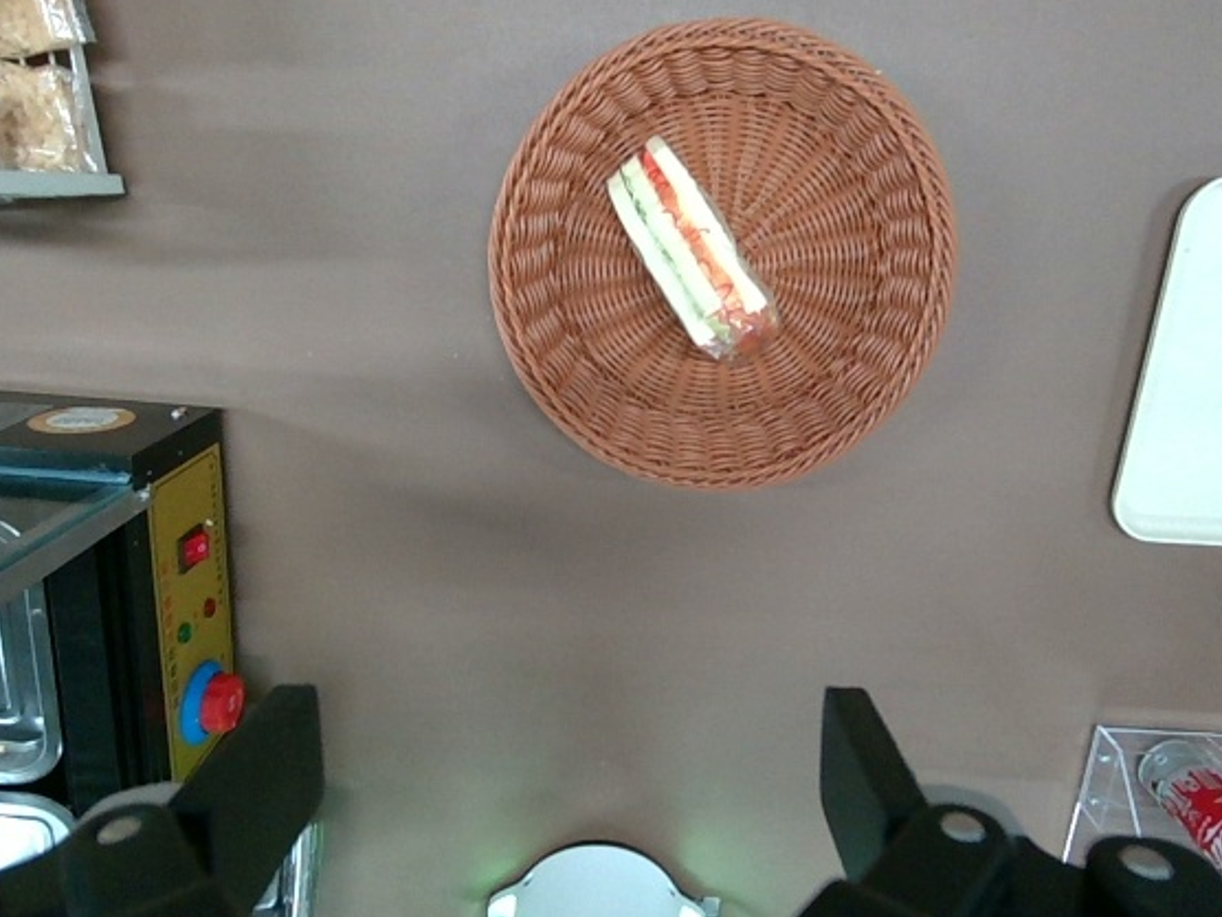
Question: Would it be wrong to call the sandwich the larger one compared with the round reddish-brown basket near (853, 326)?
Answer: yes

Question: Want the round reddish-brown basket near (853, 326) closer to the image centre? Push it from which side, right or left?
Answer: right

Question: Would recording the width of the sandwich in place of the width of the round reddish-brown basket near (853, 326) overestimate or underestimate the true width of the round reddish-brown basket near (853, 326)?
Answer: underestimate

